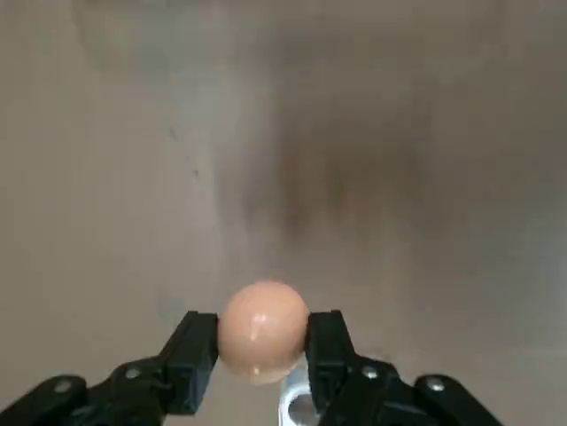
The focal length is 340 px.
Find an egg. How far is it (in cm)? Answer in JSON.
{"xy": [262, 321], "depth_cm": 12.4}
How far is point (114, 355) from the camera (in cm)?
30.1
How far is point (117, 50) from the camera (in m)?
0.242
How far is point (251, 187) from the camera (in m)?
0.268
